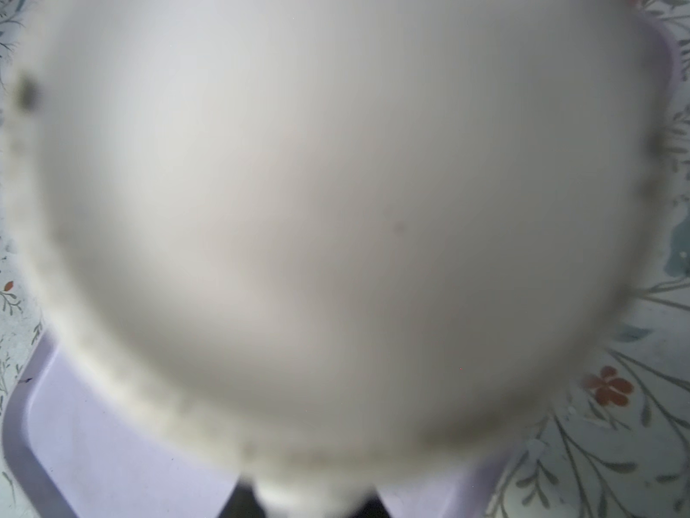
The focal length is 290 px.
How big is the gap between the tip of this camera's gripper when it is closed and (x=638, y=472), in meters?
0.139

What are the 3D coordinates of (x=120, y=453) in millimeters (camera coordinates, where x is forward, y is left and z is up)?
(167, 142, -115)

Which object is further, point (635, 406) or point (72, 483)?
point (72, 483)

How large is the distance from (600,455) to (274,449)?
5.70 inches

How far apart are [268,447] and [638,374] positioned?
0.518 feet

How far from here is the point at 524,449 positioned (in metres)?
0.141

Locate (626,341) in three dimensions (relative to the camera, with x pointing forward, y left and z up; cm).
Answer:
(14.3, -11.8, -3.3)

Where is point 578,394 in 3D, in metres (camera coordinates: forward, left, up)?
(0.142, -0.099, -0.055)

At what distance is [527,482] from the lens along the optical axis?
13.9 cm

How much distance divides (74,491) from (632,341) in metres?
0.315

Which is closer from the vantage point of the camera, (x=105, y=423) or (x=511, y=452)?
(x=511, y=452)

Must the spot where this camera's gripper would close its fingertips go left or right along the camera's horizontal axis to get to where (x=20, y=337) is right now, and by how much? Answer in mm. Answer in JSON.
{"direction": "left", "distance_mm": 247}

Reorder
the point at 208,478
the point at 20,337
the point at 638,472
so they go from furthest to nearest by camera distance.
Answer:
the point at 20,337, the point at 208,478, the point at 638,472

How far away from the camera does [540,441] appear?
141 mm

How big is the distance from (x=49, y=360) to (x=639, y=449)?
0.338 metres

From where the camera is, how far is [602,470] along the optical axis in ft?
0.448

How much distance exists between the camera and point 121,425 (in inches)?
6.69

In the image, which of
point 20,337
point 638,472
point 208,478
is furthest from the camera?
point 20,337

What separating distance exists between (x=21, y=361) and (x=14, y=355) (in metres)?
0.010

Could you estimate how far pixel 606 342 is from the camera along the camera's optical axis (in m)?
0.143

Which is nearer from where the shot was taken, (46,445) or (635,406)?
(635,406)

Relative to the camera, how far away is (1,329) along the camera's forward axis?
206 mm

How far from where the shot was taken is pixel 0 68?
27.1 cm

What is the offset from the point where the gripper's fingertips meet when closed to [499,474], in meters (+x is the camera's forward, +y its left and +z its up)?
(0.046, -0.081, -0.040)

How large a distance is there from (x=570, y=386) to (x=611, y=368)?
1.7 centimetres

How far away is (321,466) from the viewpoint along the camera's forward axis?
65 millimetres
